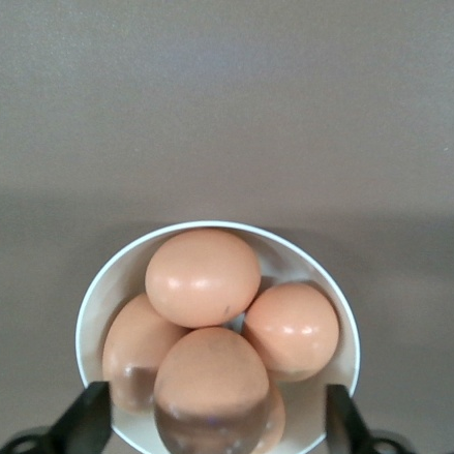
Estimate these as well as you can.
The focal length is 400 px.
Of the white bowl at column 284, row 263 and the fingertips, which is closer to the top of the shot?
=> The white bowl at column 284, row 263
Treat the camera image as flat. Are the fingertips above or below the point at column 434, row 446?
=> Above
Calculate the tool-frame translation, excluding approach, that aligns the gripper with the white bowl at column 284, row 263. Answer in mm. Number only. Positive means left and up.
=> (-27, 52)
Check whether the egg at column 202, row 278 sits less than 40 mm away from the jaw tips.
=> No
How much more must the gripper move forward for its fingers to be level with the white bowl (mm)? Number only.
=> 17
